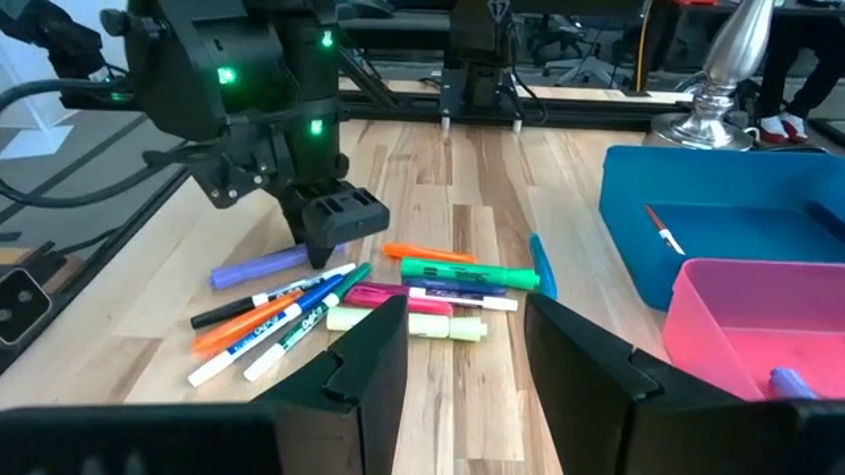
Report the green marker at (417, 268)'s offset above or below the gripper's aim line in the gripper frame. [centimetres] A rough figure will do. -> 10 centimetres down
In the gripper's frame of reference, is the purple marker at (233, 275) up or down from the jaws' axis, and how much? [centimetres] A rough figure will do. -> 11 centimetres down
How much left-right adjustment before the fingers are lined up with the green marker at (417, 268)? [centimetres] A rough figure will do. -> 2 centimetres to the left
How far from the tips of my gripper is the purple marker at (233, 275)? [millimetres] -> 319 millimetres
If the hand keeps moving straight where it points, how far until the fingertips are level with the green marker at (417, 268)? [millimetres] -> 250 millimetres
